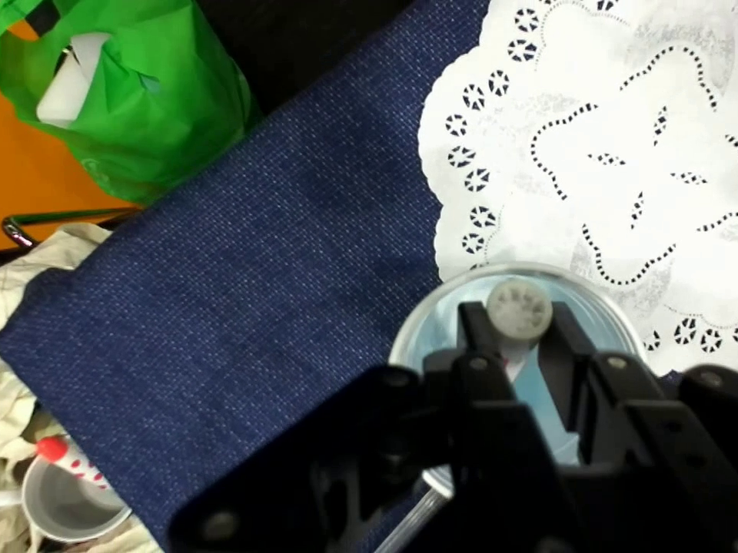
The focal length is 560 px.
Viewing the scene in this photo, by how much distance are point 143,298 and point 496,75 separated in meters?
0.232

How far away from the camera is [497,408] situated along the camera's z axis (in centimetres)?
10.1

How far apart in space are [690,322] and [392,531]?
0.696ft

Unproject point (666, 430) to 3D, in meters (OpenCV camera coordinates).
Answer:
(0.051, 0.026, 0.093)

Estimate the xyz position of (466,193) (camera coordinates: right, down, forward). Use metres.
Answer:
(0.054, -0.046, 0.308)

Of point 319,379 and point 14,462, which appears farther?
point 14,462

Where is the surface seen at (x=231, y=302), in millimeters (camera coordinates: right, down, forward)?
(-78, 15, 328)

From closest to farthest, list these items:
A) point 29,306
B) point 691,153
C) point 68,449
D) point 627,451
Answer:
1. point 627,451
2. point 691,153
3. point 29,306
4. point 68,449

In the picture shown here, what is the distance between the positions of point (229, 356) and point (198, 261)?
0.057m

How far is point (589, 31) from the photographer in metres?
0.290

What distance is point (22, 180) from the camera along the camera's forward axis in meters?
1.079

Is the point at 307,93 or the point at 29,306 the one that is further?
the point at 29,306

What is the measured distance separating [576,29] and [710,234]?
133 mm

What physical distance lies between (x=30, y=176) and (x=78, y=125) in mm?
370

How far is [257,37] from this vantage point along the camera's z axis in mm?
1007

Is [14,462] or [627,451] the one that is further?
[14,462]

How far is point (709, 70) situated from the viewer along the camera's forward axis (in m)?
0.286

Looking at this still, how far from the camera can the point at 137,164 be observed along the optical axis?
84.7cm

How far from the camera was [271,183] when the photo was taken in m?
0.316

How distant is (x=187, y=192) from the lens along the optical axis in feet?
1.050

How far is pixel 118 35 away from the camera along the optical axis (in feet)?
2.609

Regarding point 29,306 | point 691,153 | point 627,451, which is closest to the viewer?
point 627,451

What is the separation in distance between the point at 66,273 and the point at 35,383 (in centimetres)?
6.7
